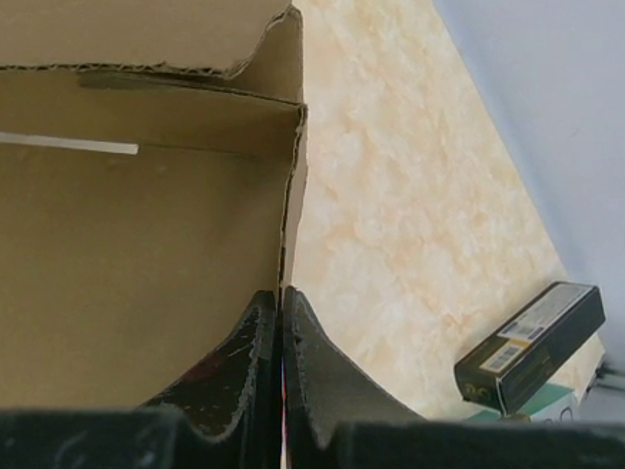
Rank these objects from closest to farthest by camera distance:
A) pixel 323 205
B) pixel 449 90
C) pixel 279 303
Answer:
1. pixel 279 303
2. pixel 323 205
3. pixel 449 90

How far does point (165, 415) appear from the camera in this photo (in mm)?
34

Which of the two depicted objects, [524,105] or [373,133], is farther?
[524,105]

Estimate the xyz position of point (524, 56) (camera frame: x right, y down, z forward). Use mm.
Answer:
(192, -162, 511)

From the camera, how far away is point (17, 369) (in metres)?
0.193

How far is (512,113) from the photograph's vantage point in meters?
0.558

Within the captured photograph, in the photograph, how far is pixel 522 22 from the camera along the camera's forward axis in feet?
1.602

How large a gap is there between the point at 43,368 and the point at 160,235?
62mm

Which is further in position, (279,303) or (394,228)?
(394,228)

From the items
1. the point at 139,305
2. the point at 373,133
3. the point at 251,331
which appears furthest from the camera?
the point at 373,133

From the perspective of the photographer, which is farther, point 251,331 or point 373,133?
point 373,133

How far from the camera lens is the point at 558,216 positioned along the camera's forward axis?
0.611 meters

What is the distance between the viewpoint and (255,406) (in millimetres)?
76

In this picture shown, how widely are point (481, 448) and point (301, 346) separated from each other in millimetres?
71

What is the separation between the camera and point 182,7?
17.4 cm

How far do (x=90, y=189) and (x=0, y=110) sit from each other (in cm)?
4.4

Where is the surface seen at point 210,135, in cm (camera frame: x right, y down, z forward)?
(-3.5, -3.5, 19.5)

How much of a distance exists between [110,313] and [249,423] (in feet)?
0.458

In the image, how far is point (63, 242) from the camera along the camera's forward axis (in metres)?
0.199

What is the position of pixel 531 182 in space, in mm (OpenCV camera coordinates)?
(228, -55, 591)

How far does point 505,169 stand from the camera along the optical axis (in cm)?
56.8

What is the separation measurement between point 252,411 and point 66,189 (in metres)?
0.156
